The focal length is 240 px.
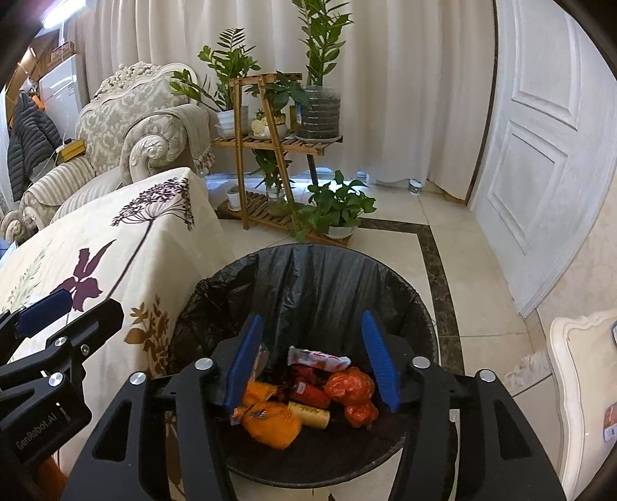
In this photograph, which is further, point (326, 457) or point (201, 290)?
point (201, 290)

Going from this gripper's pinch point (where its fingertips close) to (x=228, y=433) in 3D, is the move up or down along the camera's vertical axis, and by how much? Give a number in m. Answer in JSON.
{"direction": "down", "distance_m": 0.124}

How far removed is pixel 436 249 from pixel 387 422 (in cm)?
107.6

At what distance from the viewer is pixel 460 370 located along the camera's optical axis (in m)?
0.641

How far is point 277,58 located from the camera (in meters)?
0.974

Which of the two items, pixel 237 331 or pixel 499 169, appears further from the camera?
pixel 499 169

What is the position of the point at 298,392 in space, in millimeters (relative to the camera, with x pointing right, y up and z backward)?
(-13, -139, -219)

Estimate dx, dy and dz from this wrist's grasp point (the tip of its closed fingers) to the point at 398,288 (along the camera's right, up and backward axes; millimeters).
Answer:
(93, 5, -116)

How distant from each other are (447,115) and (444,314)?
45.72 inches

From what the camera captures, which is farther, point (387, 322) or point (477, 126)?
point (477, 126)

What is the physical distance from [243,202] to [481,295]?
3.969ft

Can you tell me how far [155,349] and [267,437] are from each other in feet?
0.380

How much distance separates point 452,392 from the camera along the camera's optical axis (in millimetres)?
60

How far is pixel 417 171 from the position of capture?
4.602 ft

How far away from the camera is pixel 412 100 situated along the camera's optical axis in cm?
106.5

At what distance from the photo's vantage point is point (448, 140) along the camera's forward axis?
1158mm

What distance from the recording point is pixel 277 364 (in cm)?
25.2

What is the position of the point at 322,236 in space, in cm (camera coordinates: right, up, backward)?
(4.7, 9.3, -97.3)

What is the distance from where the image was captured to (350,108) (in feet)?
3.833

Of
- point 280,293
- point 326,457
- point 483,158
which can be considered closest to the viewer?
point 326,457

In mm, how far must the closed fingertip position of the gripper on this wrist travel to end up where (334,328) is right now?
157

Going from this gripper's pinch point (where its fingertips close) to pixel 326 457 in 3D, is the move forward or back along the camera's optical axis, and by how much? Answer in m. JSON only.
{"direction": "forward", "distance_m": 0.027}

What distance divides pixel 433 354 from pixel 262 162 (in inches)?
38.02

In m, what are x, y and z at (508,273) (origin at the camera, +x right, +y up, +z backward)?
(1.008, -0.074, -0.901)

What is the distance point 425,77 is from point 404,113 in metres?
0.285

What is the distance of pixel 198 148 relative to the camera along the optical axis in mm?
995

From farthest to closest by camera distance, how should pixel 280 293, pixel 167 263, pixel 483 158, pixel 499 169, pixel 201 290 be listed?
pixel 483 158 > pixel 499 169 > pixel 280 293 > pixel 201 290 > pixel 167 263
